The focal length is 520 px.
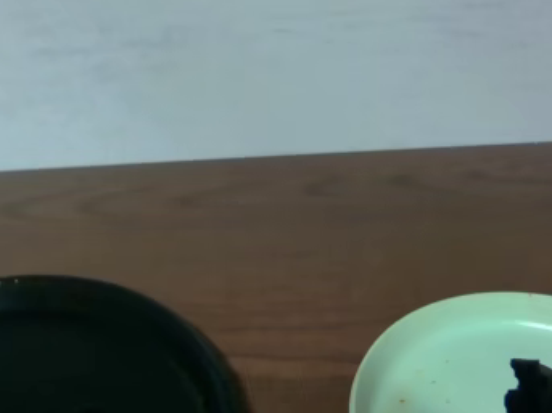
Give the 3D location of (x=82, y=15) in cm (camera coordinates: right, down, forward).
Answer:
(-20.2, -20.0, 54.0)

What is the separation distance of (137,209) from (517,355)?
0.360m

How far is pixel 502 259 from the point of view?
41.4cm

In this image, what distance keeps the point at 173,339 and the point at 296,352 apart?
0.080m

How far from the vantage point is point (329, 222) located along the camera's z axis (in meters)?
0.478

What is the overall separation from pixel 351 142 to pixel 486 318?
0.320 meters

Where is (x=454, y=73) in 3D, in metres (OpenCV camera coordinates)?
(0.188, -0.141, 0.572)

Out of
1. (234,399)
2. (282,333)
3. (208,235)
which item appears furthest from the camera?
(208,235)

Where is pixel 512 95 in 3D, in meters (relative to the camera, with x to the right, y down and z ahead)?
(0.254, -0.119, 0.585)

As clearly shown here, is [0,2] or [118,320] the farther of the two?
[0,2]

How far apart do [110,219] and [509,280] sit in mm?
356

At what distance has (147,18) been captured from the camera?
0.542 m

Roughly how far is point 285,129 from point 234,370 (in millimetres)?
339

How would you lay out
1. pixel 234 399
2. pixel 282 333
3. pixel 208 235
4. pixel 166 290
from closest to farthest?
pixel 234 399, pixel 282 333, pixel 166 290, pixel 208 235

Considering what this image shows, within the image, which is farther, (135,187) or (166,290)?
(135,187)

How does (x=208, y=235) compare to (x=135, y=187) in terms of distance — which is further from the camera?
(x=135, y=187)

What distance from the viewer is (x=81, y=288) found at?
14.85 inches

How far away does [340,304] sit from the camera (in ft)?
1.234

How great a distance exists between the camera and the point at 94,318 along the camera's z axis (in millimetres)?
363

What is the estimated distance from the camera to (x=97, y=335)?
352 mm

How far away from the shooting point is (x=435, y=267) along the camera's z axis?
41.0 centimetres

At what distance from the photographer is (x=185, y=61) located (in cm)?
56.5

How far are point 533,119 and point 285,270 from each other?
362 mm
